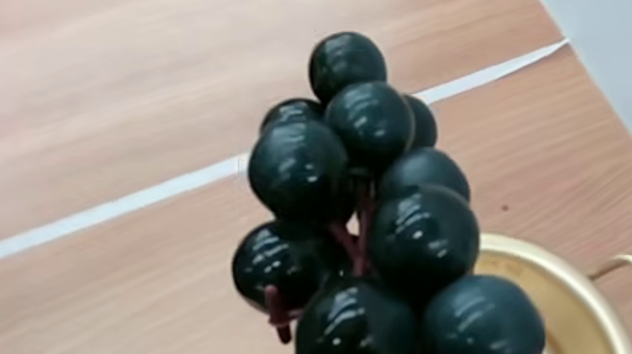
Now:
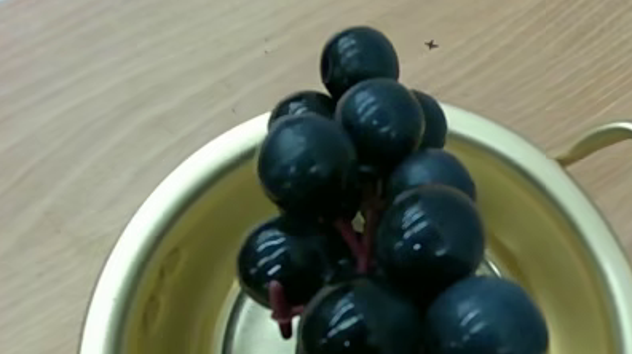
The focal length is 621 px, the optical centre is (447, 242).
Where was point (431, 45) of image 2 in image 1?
[504, 208]
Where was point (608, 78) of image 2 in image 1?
[619, 234]
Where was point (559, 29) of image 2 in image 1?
[586, 202]
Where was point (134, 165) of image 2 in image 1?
hidden
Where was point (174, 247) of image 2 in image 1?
hidden
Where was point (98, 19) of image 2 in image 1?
hidden
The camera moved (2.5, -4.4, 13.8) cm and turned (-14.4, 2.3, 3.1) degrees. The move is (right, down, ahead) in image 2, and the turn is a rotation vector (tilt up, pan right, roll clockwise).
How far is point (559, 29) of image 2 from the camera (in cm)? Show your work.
Match in image 1: (586, 202)
Lens distortion: small
With the camera's turn undone = (586, 202) rotated by (14.4, -2.3, -3.1) degrees = (560, 33)
Parallax in y = 33 − 29 = 4 px, too small to triangulate
Depth ≈ 28.3 cm
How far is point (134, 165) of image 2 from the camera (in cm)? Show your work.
Match in image 1: hidden, so can't triangulate
Depth ≈ 25.1 cm
